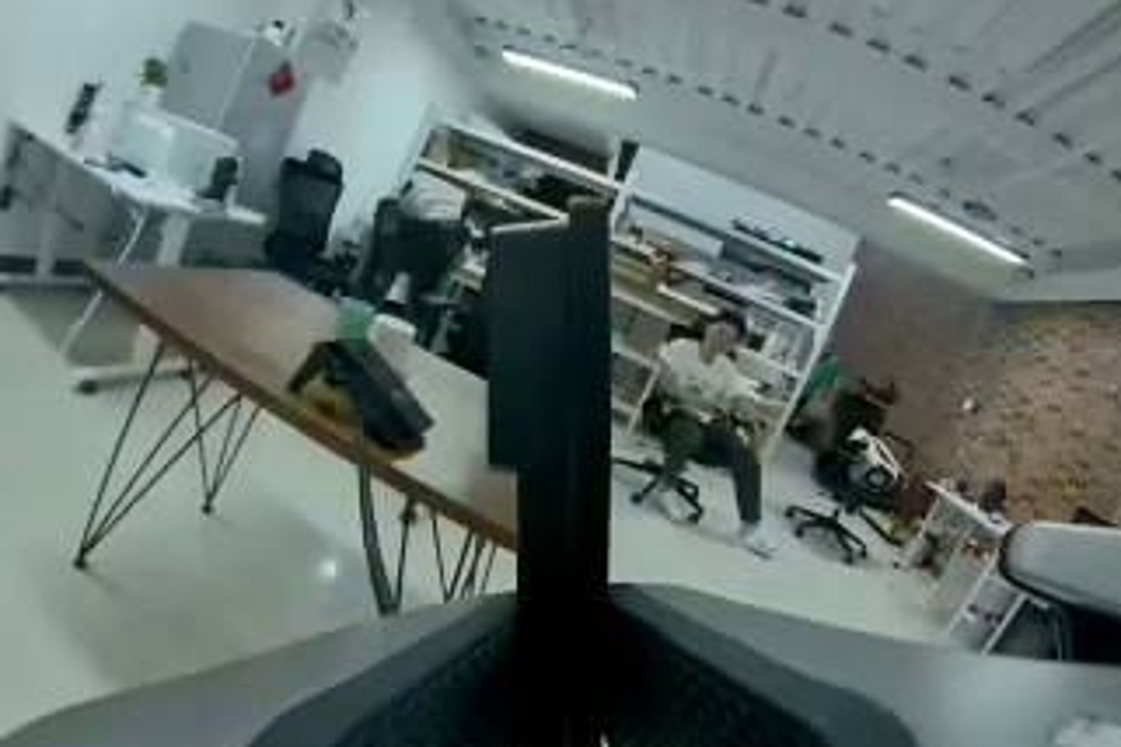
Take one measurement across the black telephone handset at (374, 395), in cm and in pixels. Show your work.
Real size: about 19.1 cm
Endpoints: (308, 354), (429, 430)
Size in pixels = sqrt((429 - 308)^2 + (430 - 354)^2) = 143 px
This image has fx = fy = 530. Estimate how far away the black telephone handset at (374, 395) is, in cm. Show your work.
Distance from the camera = focal length * real size / size in pixels = 530 * 19.1 / 143 = 70.8 cm
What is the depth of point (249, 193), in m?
2.318
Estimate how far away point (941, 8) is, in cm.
172.3
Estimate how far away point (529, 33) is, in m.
4.028
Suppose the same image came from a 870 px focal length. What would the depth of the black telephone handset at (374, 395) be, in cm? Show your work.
Distance from the camera = focal length * real size / size in pixels = 870 * 19.1 / 143 = 116.2 cm
